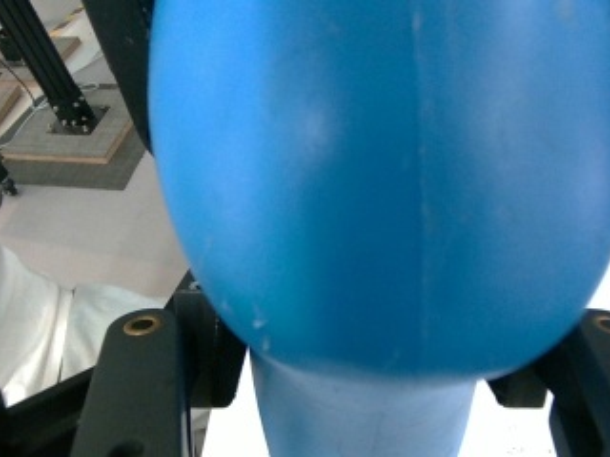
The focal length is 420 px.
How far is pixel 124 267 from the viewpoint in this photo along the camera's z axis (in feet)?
3.81

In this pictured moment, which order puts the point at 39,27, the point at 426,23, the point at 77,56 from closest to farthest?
the point at 426,23, the point at 39,27, the point at 77,56

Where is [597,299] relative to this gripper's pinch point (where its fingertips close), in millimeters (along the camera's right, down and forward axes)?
(202, 46, 184)

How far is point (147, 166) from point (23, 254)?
0.46m

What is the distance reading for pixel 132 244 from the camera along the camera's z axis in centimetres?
121.2

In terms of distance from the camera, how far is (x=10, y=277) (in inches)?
17.37

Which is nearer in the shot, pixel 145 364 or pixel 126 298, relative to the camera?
pixel 145 364

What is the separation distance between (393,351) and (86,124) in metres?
1.71

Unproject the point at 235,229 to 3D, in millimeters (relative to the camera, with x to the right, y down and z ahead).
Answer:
(-8, 0, 51)

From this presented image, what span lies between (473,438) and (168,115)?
0.27 m

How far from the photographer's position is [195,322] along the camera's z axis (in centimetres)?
7.9

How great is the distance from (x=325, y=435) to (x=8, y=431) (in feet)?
0.17

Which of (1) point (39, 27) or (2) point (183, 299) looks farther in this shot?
(1) point (39, 27)

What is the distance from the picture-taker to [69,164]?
4.747 ft

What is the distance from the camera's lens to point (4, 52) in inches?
66.02

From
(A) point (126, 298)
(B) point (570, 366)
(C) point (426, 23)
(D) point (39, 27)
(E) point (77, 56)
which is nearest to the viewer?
(C) point (426, 23)

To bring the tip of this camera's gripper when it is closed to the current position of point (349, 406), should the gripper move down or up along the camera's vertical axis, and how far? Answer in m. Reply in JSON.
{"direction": "down", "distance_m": 0.023}

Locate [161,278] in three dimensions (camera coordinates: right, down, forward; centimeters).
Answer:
(-38.9, 13.7, 112.8)

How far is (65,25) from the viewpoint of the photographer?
2093 millimetres

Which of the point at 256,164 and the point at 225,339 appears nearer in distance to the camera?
the point at 256,164

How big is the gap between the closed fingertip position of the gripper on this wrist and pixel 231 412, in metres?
0.20

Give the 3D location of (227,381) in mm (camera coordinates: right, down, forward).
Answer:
(-15, 29, 80)

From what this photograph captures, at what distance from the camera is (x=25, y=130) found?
1538 mm

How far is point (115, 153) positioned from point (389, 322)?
5.255 feet

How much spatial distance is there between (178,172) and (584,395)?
0.07 metres

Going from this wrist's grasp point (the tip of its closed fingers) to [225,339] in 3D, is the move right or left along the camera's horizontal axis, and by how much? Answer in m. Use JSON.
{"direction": "left", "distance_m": 0.026}

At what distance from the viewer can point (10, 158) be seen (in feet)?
4.84
